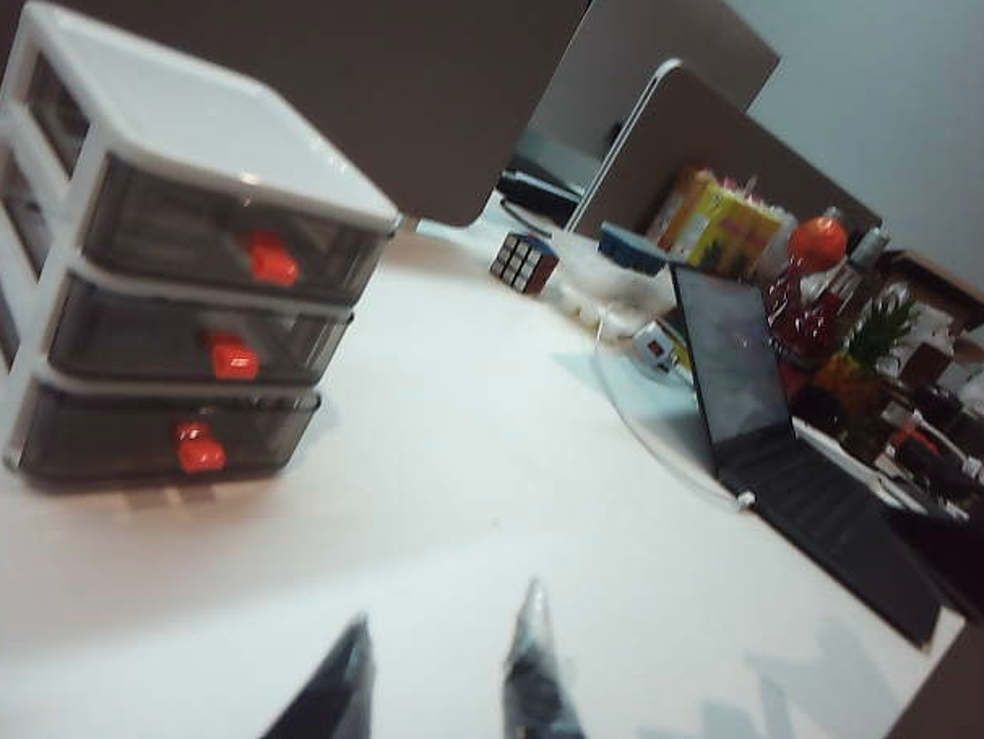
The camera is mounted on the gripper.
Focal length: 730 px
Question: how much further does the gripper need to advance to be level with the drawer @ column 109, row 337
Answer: 19.9 cm.

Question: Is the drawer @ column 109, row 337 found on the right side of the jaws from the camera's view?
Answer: No.

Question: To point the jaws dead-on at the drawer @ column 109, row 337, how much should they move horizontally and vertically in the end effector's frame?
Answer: 15.7 cm to the left, then 6.1 cm down.

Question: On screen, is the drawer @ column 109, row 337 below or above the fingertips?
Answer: Above.

